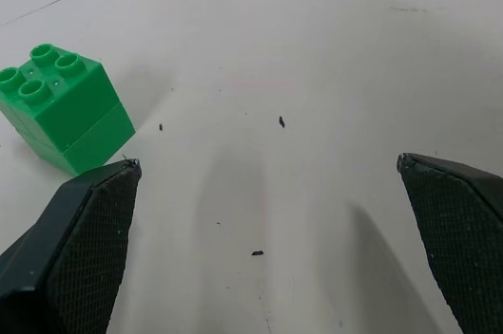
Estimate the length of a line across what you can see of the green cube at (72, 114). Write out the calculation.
Actual size ≈ 4.5 cm
Edges: (28, 60), (107, 157)
Apparent size = √((107 - 28)² + (157 - 60)²) = 125 px
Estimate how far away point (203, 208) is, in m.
0.132
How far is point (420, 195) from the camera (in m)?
0.091
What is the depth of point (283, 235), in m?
0.122
